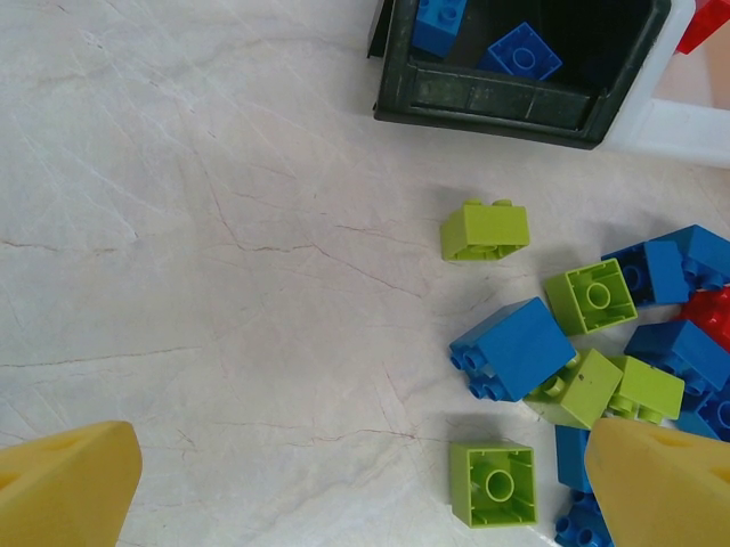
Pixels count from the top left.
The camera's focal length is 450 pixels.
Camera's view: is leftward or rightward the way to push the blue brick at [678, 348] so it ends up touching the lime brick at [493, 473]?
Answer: leftward
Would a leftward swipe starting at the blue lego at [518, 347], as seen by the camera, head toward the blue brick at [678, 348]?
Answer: no
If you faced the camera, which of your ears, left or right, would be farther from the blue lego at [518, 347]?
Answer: right
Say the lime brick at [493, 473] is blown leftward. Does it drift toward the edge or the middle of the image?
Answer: the middle
